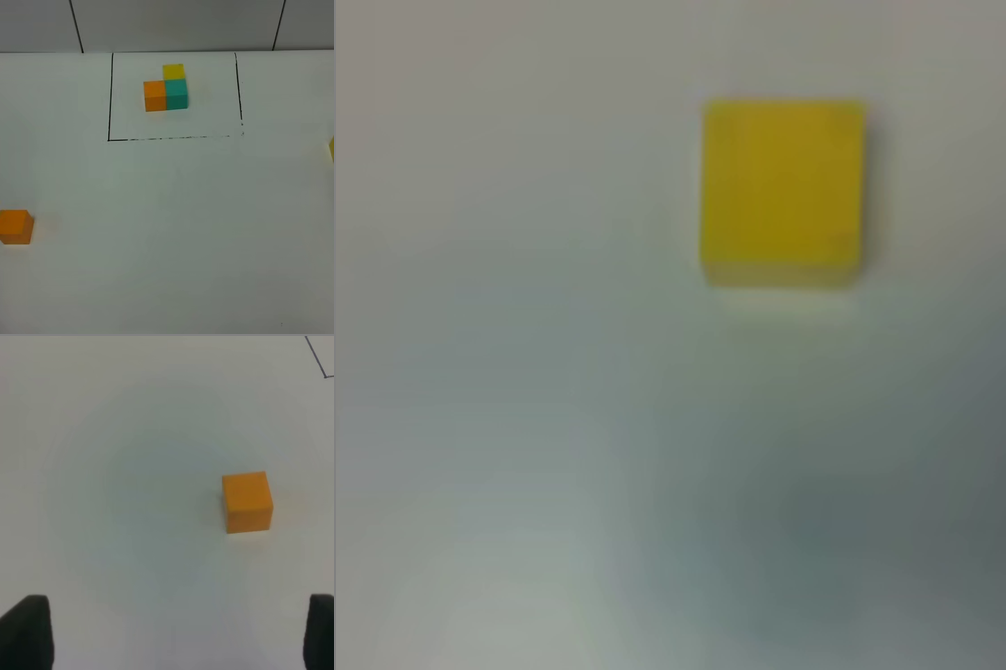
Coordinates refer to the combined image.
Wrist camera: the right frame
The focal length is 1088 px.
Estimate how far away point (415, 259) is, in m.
0.30
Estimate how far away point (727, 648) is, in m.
0.29
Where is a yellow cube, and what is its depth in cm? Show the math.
Position in the image: (784, 192)
Edge pixels: (781, 287), (785, 101)
Apparent size = √((785 − 781)² + (287 − 101)²) = 186 px
True size ≈ 4.7 cm
Distance = focal length × true size / apparent size = 1088 × 4.7 / 186 = 27.5 cm
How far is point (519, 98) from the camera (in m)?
0.31
